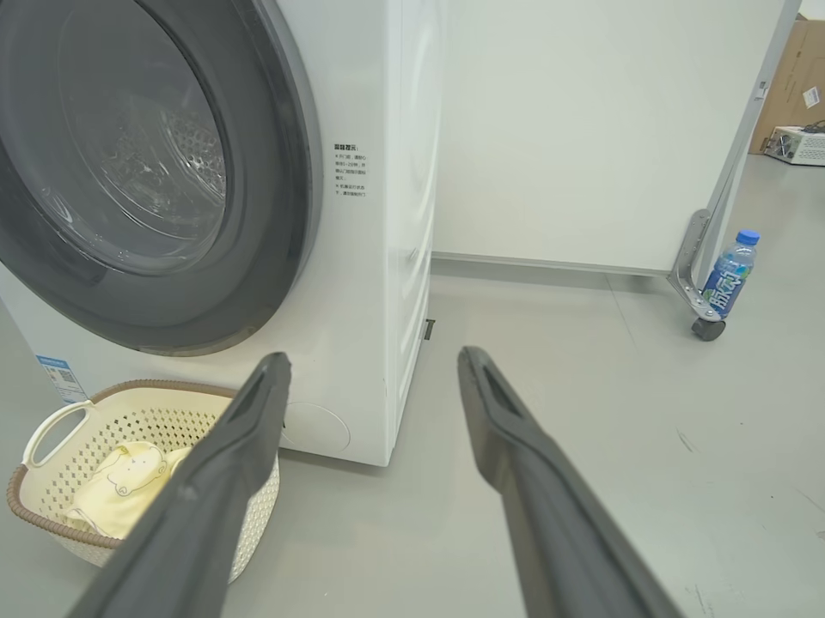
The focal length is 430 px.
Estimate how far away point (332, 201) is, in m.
0.401
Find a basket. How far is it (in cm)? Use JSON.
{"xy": [161, 413], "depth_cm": 60.9}
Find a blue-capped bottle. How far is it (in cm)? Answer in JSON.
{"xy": [734, 264], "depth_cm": 88.8}
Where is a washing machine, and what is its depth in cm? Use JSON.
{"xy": [180, 142], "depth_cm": 46.4}
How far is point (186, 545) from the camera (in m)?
0.062
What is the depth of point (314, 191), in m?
0.370
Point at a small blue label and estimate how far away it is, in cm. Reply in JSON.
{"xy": [58, 370], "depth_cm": 66.5}
